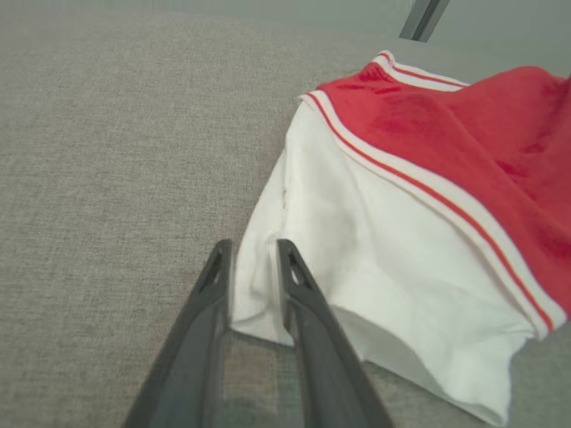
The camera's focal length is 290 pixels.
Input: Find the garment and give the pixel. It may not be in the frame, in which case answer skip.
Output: [477, 149]
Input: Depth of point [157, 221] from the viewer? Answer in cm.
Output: 12.8cm, roughly.
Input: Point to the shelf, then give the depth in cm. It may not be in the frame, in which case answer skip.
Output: skip
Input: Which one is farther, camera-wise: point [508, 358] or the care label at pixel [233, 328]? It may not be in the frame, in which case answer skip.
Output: skip
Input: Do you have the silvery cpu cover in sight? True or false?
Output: false
